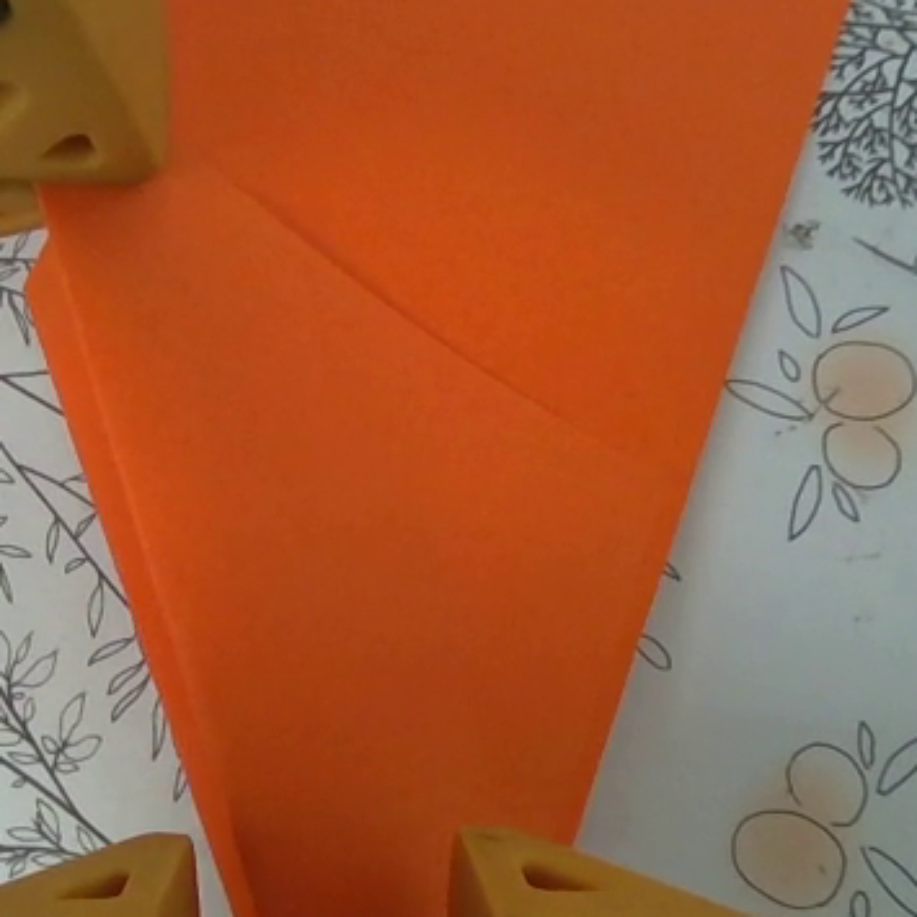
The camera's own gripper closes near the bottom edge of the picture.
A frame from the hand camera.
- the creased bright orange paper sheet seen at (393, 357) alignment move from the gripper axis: right 0.8 cm, up 3.5 cm
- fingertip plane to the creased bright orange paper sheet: 4.8 cm
